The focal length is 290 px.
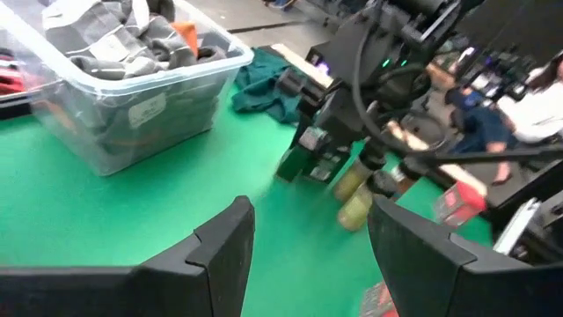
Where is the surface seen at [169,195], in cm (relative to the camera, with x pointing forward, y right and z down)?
(38.2, -15.5, 4.6)

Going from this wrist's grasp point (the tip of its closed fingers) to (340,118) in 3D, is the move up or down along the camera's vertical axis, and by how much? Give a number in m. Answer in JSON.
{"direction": "up", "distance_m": 0.069}

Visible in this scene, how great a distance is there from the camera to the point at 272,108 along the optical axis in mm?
634

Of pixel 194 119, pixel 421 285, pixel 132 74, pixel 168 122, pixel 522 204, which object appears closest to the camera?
pixel 421 285

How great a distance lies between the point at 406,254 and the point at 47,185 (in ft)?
1.300

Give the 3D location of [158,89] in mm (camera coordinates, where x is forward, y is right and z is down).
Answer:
(325, -144, -83)

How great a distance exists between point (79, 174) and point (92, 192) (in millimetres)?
32

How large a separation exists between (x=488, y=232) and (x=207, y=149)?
65.0 cm

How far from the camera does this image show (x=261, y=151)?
0.527 m

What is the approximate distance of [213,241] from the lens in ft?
0.225

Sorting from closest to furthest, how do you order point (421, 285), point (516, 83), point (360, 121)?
point (421, 285) < point (360, 121) < point (516, 83)

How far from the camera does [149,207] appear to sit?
35.8cm

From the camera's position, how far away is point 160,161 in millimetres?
416

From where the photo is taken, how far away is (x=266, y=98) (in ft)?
2.065

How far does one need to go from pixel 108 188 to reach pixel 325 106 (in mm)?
289

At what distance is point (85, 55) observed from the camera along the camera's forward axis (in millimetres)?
308

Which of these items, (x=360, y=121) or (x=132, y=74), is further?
(x=360, y=121)

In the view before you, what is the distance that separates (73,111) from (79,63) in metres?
0.063

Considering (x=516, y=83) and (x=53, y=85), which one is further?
(x=516, y=83)

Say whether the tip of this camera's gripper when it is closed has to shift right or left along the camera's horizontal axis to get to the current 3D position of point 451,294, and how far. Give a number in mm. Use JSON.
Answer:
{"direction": "right", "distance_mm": 25}

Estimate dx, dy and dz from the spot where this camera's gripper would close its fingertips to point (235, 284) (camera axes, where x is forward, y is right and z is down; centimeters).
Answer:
(-3.1, -2.4, 1.5)

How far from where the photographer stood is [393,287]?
0.085 metres

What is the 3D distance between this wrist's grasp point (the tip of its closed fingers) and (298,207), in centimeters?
36.0

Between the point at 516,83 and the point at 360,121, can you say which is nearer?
the point at 360,121

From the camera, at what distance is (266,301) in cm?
33.4

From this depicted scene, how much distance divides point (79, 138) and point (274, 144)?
315mm

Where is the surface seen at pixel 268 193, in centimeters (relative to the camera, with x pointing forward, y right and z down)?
(45.8, -2.5, 5.1)
